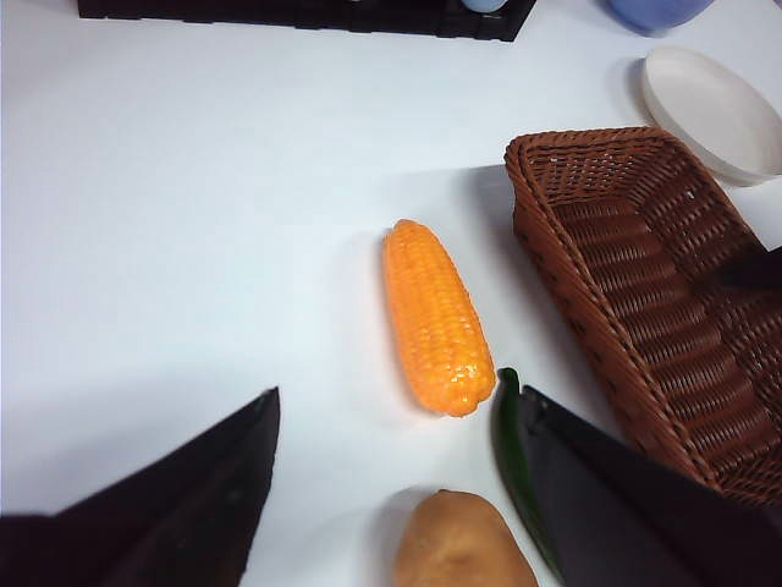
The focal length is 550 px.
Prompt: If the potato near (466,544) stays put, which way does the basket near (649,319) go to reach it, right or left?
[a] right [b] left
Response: b

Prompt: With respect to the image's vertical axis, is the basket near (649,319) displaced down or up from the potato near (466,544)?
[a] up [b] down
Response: a

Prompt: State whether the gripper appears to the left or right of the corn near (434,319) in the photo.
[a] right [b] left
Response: b

